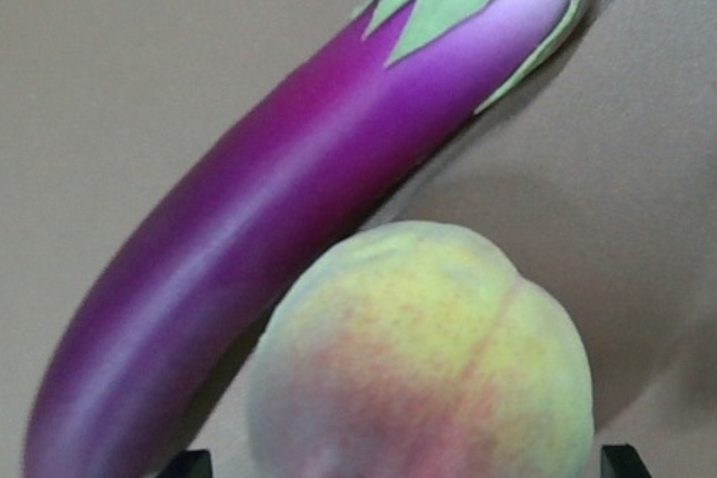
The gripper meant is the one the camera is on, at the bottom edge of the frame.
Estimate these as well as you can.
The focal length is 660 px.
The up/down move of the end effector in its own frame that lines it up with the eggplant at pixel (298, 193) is three inches up.
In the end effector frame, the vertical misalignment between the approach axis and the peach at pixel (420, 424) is one inch up.
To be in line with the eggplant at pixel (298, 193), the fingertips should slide one inch to the left.
